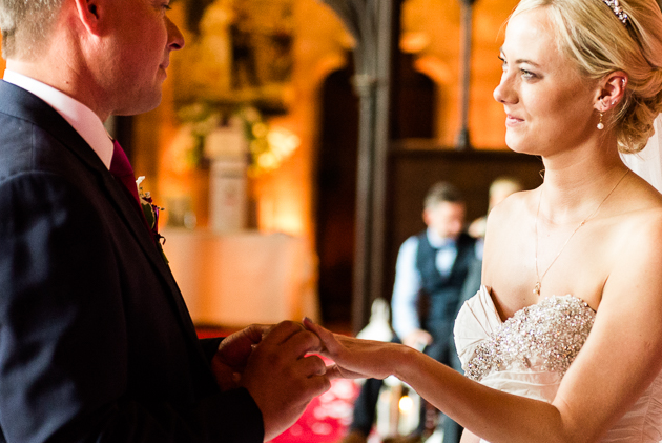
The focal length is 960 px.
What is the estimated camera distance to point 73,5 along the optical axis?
4.79 feet

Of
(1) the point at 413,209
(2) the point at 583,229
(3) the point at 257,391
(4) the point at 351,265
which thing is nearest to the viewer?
(3) the point at 257,391

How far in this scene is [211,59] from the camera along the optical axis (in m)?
13.1

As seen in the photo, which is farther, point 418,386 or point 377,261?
point 377,261

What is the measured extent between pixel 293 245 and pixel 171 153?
8.95 ft

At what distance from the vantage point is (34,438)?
126 centimetres

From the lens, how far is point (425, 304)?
620 centimetres

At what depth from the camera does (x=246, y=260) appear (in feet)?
35.8

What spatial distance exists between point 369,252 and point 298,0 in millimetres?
6829

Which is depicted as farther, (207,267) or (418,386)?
(207,267)

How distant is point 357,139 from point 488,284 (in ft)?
37.3

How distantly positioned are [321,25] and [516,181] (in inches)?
257

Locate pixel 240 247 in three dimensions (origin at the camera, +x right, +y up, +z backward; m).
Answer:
(-1.03, -0.30, -10.92)

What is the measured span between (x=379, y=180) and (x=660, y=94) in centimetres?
532

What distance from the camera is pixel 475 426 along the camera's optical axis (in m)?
1.65

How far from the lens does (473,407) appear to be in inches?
64.5

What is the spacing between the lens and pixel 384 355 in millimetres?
1682

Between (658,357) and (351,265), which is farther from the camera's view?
(351,265)

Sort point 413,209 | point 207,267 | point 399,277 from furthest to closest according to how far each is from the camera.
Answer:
point 207,267 > point 413,209 > point 399,277

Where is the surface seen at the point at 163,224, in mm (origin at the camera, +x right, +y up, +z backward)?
(-1980, -37, -11352)

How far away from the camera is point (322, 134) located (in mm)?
13520

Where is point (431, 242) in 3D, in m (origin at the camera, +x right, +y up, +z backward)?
(0.64, -0.13, -6.15)

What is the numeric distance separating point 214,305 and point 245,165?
2.04m
